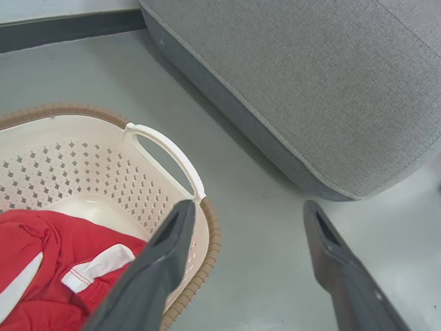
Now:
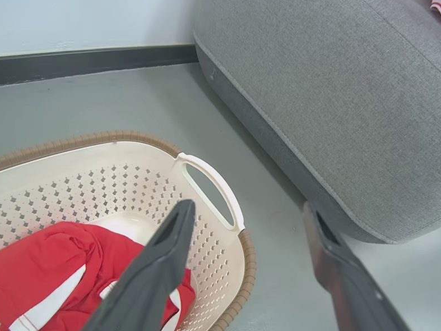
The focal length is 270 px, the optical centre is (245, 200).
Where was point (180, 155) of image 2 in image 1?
[128, 125]
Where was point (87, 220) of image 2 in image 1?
[39, 206]
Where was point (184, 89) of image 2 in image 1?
[135, 58]
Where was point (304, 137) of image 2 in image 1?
[264, 98]
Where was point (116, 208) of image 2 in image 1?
[70, 191]
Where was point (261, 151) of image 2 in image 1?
[224, 119]
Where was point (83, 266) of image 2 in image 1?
[40, 253]
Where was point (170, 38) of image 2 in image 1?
[112, 2]
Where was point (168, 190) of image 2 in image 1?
[123, 166]
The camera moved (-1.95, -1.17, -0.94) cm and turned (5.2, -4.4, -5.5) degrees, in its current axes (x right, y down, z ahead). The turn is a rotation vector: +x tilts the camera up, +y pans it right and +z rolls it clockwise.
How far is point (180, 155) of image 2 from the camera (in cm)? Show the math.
Same point in image 1: (128, 125)
Lens distortion: small
Without the rotation = (128, 125) rotated by (-5.2, 4.4, 5.5) degrees = (160, 143)
Shift in x = 160 - 180 = -20 px
Pixels from centre = 160 - 245 = -85 px
Depth = (focal length * move right - pixels from centre * move ahead) / shift = (270 * (-1.95) - (-85) * (-0.94)) / (-20) = (-526.5 - 79.9) / (-20) = -606.4 / (-20) = 30.3 cm
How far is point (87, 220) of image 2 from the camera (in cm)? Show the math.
Same point in image 1: (39, 206)
Lens distortion: too large to triangulate
Depth by eye ≈ 34.6 cm
